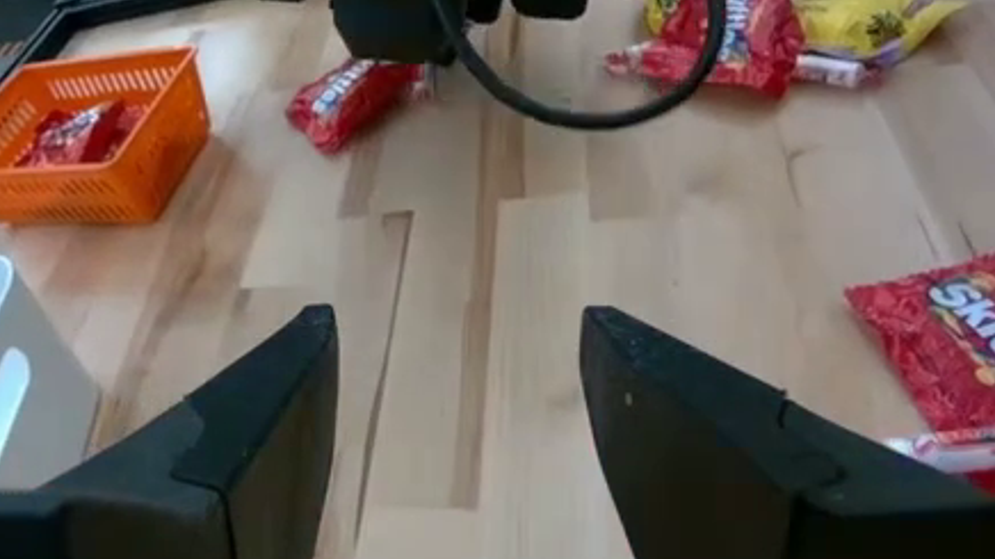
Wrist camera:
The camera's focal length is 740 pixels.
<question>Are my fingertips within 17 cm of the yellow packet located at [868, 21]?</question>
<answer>no</answer>
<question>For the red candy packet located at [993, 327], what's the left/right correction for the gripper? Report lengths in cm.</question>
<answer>19.1 cm to the right</answer>
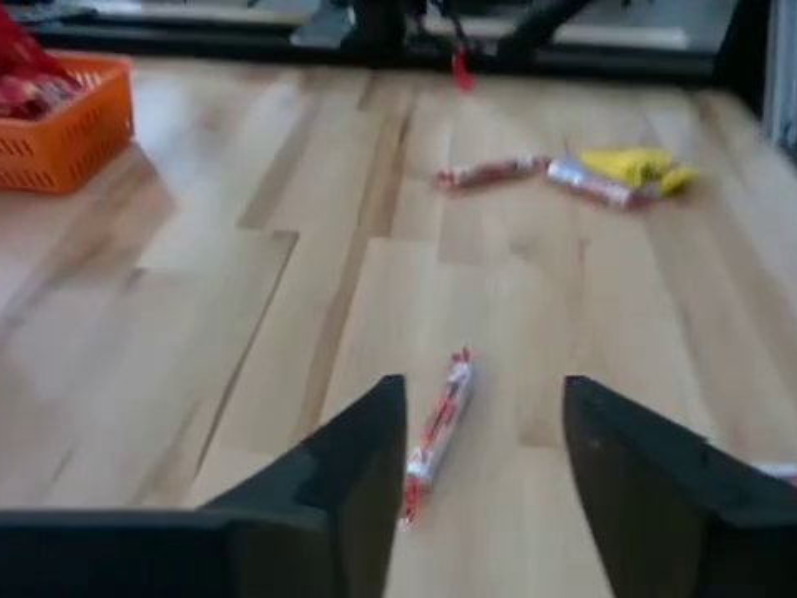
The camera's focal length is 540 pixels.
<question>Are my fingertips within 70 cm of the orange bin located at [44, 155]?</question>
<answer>yes</answer>
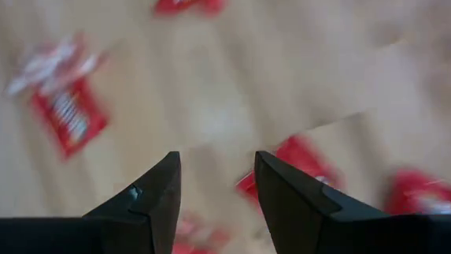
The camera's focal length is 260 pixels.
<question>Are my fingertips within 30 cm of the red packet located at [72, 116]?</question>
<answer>yes</answer>
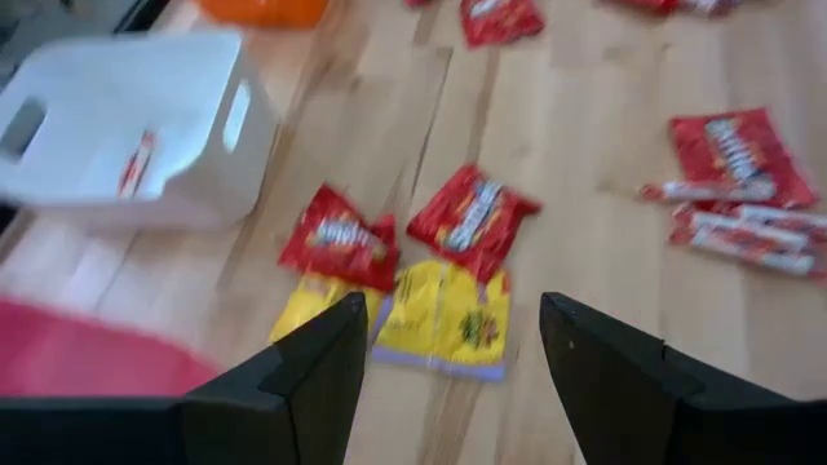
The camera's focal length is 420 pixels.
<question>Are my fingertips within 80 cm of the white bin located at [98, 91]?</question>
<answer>yes</answer>
